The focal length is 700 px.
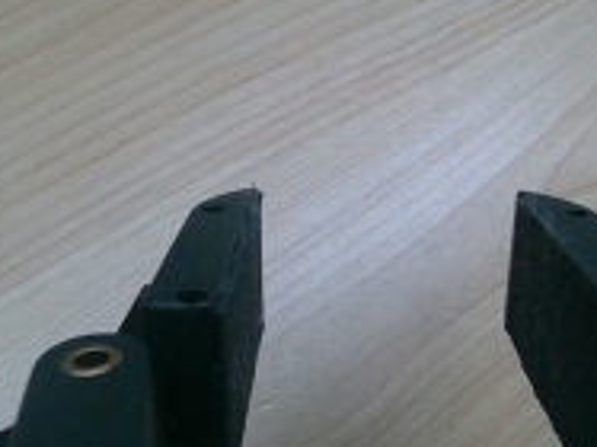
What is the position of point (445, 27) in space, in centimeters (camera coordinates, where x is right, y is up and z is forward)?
(4.3, 5.8, 20.0)

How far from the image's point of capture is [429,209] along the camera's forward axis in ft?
0.548

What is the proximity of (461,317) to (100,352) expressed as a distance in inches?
3.86

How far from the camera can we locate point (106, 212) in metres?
0.166

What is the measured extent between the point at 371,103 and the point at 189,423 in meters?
0.124

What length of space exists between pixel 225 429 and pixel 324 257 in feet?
0.278

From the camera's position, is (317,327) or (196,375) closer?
(196,375)

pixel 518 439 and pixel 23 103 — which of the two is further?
pixel 23 103

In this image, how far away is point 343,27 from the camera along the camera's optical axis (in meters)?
0.200

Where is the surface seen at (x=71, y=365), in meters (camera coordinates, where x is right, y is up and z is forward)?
(-0.022, -0.014, 0.070)

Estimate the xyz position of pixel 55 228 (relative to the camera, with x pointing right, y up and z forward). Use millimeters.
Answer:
(-56, -1, 164)

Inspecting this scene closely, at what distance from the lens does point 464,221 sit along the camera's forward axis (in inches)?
6.50

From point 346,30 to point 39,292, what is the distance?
0.110 meters

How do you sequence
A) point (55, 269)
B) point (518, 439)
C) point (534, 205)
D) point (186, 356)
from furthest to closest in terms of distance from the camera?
point (55, 269), point (518, 439), point (534, 205), point (186, 356)

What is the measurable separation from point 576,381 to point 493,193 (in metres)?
0.093

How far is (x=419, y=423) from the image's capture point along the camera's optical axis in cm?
14.0

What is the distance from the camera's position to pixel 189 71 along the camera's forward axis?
0.191 meters

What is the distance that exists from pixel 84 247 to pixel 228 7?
86 millimetres

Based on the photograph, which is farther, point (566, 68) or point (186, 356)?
point (566, 68)

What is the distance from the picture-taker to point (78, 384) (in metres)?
0.067

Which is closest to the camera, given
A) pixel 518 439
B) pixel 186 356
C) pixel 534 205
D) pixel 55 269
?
pixel 186 356

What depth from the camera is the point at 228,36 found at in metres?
0.198

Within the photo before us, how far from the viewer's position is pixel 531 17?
20.3 cm
